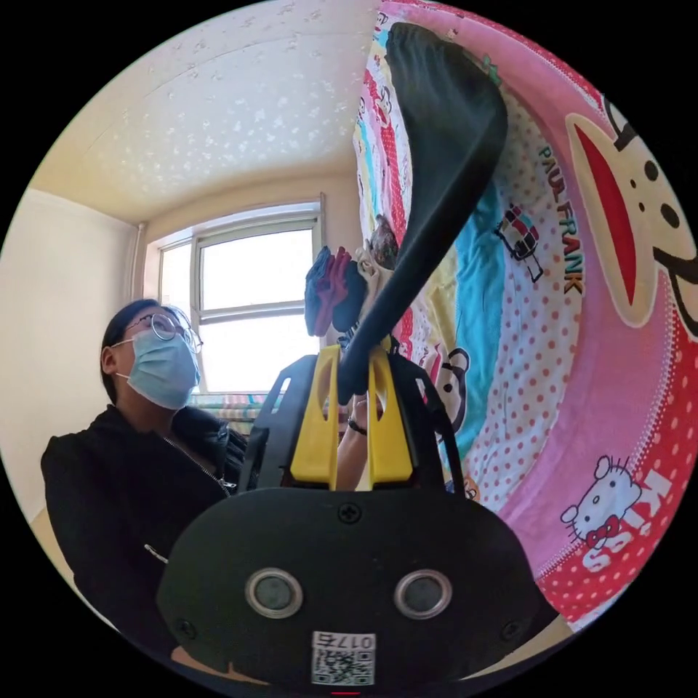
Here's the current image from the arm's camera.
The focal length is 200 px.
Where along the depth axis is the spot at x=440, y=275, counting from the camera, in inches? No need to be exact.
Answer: I'd say 12 in.
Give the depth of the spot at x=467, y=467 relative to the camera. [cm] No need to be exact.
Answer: About 22 cm from the camera.
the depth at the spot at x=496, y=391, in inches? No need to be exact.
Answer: Close to 8 in.
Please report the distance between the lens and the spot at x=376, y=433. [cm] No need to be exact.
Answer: Looks like 7 cm.
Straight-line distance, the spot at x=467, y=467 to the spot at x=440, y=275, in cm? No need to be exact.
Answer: Around 30 cm.
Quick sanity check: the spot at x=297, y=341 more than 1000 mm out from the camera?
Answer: Yes.
